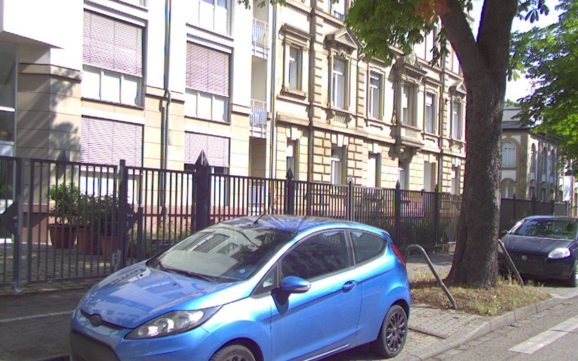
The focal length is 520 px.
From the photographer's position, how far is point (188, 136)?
1723 centimetres

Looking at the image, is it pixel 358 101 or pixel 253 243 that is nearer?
pixel 253 243

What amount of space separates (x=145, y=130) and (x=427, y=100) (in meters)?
19.3

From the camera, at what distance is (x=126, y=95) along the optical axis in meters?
15.6

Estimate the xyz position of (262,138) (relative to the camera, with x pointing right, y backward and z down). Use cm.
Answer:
(-105, -2027, -158)

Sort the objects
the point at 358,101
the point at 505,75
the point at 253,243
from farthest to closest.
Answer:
the point at 358,101
the point at 505,75
the point at 253,243

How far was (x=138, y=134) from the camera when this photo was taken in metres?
15.7

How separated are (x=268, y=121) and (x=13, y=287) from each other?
14005mm

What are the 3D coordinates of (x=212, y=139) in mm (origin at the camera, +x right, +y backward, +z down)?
(-2723, -18045, -1378)

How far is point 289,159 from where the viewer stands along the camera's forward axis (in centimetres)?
2193

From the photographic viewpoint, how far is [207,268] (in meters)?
4.67

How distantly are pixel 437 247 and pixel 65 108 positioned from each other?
484 inches

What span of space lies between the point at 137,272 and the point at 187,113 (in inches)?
531

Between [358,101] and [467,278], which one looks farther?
[358,101]

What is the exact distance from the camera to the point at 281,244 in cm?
445

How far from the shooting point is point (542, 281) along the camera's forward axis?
1202cm

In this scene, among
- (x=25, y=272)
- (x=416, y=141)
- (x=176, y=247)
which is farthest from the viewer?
(x=416, y=141)

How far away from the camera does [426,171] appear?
3210 cm

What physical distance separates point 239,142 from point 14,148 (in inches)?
315

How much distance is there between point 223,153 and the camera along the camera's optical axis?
60.6ft

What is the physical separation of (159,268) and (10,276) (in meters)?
4.23

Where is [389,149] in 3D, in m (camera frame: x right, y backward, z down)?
(5.05, -27.32, -1.53)

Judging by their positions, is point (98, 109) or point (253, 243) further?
point (98, 109)
